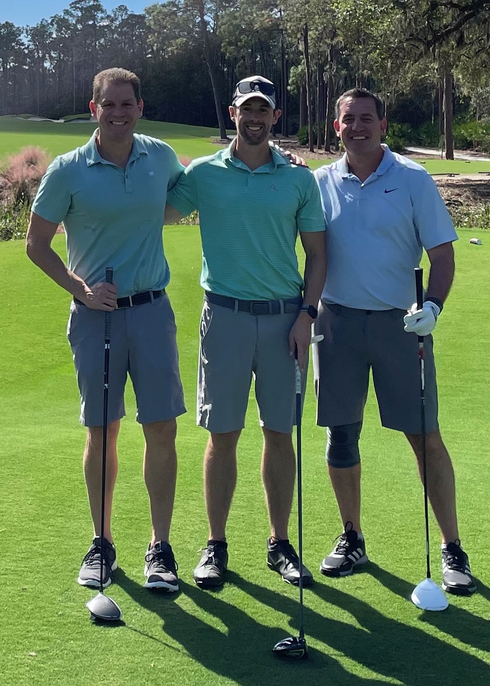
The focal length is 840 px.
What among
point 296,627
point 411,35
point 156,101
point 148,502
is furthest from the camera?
point 156,101

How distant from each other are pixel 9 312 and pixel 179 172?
4.88 m

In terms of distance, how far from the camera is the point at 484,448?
4.79m

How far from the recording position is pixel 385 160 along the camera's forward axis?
3250mm

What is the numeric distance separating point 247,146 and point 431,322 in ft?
3.08

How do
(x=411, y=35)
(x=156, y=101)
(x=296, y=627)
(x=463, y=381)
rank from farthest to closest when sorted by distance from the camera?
(x=156, y=101) > (x=411, y=35) > (x=463, y=381) > (x=296, y=627)

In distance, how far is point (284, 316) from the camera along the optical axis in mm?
3211

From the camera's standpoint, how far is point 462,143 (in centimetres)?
4403

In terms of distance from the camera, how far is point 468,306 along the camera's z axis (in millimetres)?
7613

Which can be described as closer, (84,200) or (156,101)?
(84,200)

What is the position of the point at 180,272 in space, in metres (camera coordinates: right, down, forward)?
(-0.66, -0.72, 8.58)

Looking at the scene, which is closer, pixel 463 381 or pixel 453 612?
pixel 453 612

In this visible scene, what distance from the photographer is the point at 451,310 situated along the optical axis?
24.8ft

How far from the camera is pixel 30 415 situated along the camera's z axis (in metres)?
5.65

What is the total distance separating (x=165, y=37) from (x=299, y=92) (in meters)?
13.5

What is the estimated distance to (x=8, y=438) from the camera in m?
4.80

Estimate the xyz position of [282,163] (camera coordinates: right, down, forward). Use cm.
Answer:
(14, -68, 318)

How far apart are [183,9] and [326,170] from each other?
6668 cm

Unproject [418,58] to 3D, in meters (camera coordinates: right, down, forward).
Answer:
(4.32, -7.06, 20.88)

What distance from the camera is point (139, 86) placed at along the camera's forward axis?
3189 mm

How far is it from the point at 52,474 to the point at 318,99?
43346 mm

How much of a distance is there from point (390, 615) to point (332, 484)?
712 mm
